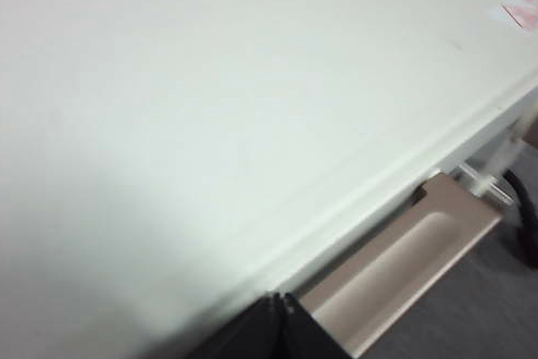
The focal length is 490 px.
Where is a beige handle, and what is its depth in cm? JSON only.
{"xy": [402, 272], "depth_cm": 15.2}
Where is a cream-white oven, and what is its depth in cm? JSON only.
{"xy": [196, 114], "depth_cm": 16.8}
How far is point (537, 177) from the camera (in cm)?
45.6
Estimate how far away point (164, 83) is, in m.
0.176
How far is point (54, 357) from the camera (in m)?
0.118
